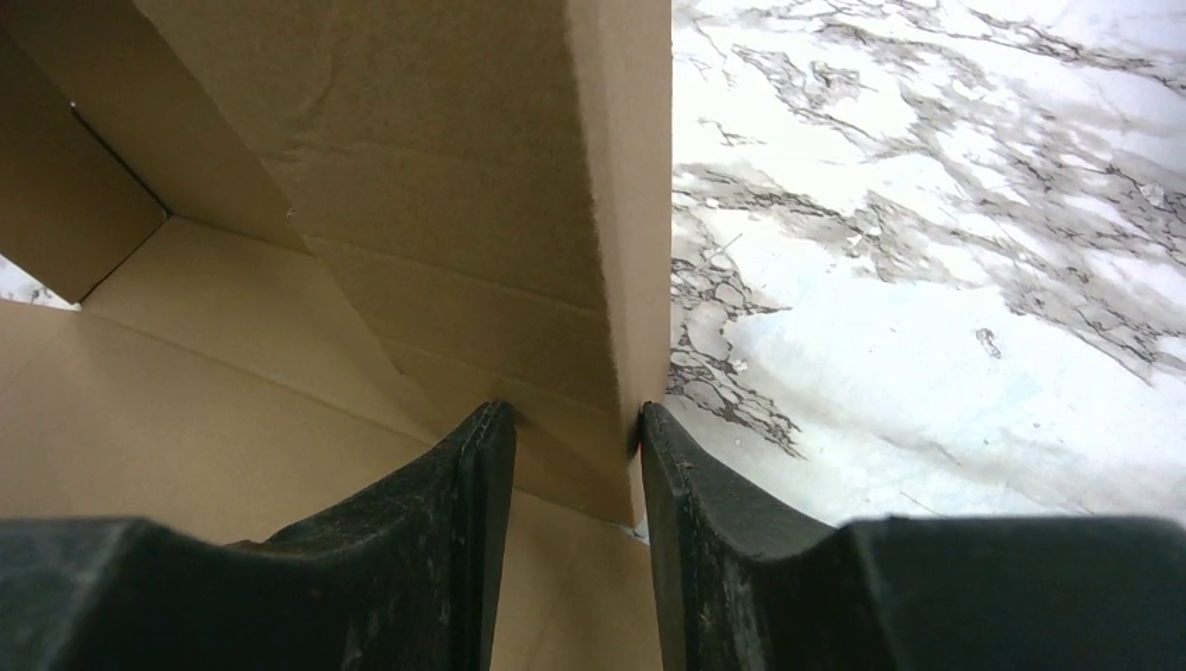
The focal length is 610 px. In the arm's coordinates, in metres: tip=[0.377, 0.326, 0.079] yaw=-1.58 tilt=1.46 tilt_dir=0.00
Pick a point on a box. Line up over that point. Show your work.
Box: pixel (334, 192)
Going straight down, the gripper lands at: (575, 416)
Offset right in the picture: about -0.033 m
Offset up in the picture: about 0.011 m
Picture right, in the arm's axes = (cos(yaw), sin(yaw)) = (cos(-1.58), sin(-1.58)) = (-0.009, -1.000)
Picture up, in the arm's axes = (-sin(yaw), cos(yaw)) = (1.000, -0.009)
Move = offset right * picture right + offset up * picture up = -0.033 * (-0.009, -1.000) + 0.011 * (1.000, -0.009) = (0.011, 0.033) m
Goal = tip + move = (0.377, 0.326) + (0.011, 0.033) = (0.388, 0.359) m
Length of the move = sqrt(0.011^2 + 0.033^2) = 0.035 m
Lined up before the move (within 0.02 m)? 0.035 >= 0.02, so no
